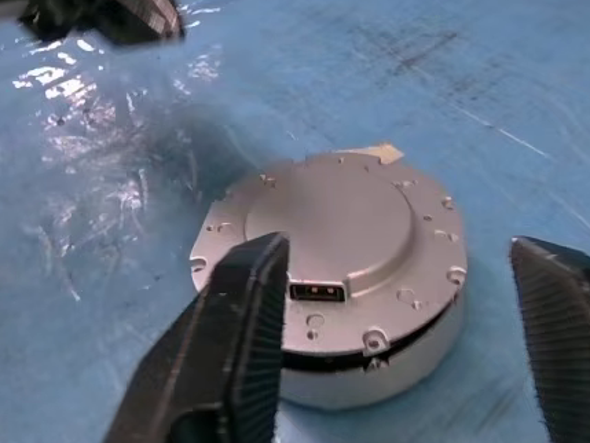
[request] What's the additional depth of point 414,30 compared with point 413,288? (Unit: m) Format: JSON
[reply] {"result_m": 0.187}
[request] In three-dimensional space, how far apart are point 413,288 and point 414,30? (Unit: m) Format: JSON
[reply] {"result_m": 0.242}
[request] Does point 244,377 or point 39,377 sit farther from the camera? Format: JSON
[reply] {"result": "point 39,377"}
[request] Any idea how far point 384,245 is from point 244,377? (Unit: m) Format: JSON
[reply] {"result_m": 0.111}
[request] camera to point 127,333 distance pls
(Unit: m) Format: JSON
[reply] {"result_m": 0.235}
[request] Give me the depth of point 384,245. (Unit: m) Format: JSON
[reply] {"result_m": 0.172}
